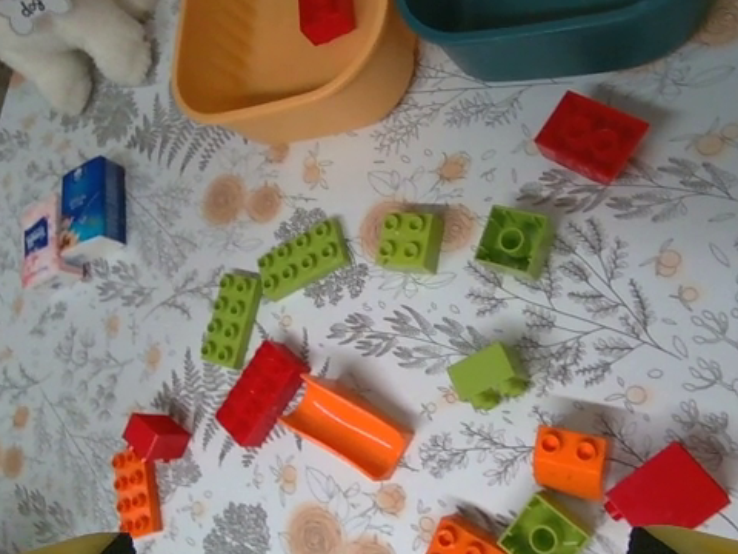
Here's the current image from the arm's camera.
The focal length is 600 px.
Estimate the green lego at 517,237's real width, not how big it looks in the image. Measure in metres. 0.035
depth from camera for the green lego at 517,237
Measure in metres. 0.322
What distance separates the green lego at 517,237 from the green brick at 545,537? Measure in metres. 0.153
